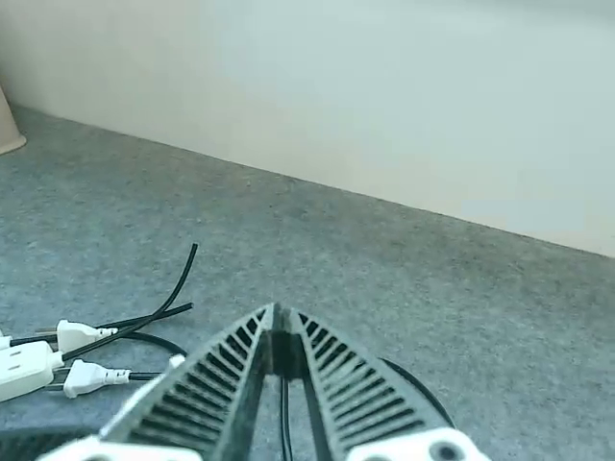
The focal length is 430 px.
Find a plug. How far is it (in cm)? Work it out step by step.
Position in the image: (29, 364)
Opposite edges: (22, 345), (34, 390)
Span in the image = sqrt((34 - 22)^2 + (390 - 345)^2) = 47 px
Actual span: about 3.3 cm
Distance from the camera = focal length * actual span / span in the image = 430 * 3.3 / 47 = 30.2 cm
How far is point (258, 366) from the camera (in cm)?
10.8
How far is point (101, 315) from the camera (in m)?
0.362
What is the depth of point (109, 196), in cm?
49.3
